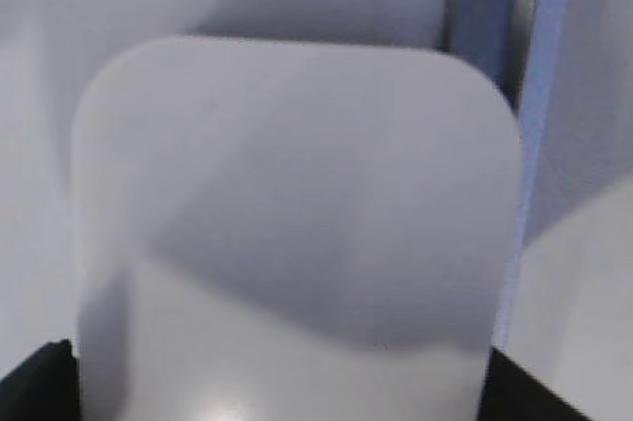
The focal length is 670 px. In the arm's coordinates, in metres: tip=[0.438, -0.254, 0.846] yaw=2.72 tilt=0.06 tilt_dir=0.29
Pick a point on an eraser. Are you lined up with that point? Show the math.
Eraser: pixel (291, 320)
Going straight down, the gripper lands at: (259, 382)
Error right in the picture: about 0.005 m
Error up in the picture: about 0.022 m
Picture right, in the arm's axes = (cos(yaw), sin(yaw)) = (cos(2.72), sin(2.72)) = (-0.912, 0.409)
Picture up, in the arm's axes = (-sin(yaw), cos(yaw)) = (-0.409, -0.912)
Move = error right * picture right + error up * picture up = 0.005 * (-0.912, 0.409) + 0.022 * (-0.409, -0.912) = (-0.014, -0.018) m
Goal = tip + move = (0.438, -0.254) + (-0.014, -0.018) = (0.424, -0.272) m
Length of the move = sqrt((-0.014)^2 + (-0.018)^2) = 0.023 m
Lined up (within 0.02 m)? 0.023 >= 0.02, so no
